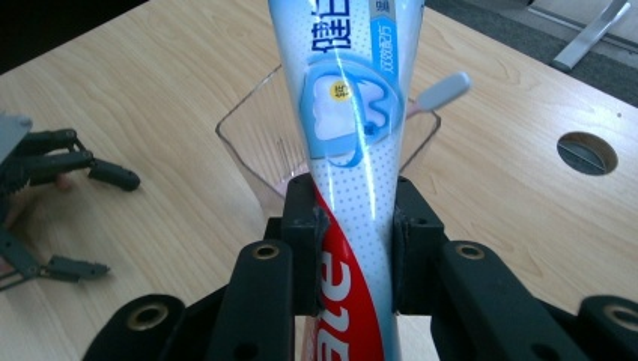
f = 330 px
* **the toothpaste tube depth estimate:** 3.3 in
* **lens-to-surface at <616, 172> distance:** 11.4 in
